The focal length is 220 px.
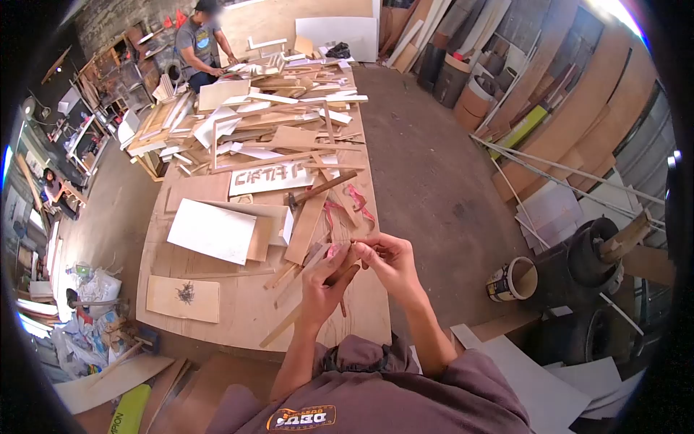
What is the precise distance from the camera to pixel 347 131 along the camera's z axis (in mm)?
1152

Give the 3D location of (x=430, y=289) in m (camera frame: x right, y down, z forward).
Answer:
(0.630, 0.592, 1.478)

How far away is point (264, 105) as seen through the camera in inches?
42.80

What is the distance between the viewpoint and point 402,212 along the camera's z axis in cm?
191.3

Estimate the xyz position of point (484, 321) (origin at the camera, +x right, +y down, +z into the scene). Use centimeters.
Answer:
(98.3, 79.4, 118.5)

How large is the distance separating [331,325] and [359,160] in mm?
746

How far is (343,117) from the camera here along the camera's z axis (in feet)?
3.690

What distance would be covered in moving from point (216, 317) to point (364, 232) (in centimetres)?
69.4

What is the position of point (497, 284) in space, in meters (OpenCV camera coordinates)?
(1.130, 0.558, 1.281)

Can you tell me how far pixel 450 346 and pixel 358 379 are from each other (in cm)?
18.1

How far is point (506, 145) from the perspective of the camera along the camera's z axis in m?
1.833

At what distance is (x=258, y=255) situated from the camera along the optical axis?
814mm

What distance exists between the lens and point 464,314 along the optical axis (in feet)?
4.272

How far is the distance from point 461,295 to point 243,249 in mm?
1478

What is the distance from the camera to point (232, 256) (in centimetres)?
77.1

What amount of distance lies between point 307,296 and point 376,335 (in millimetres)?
502

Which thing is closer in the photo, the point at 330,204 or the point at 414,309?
the point at 414,309

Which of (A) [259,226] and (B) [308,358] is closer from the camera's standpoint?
(B) [308,358]

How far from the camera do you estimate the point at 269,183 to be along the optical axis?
0.962 metres

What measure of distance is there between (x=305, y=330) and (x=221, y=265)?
621 millimetres

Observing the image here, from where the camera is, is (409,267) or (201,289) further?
(201,289)
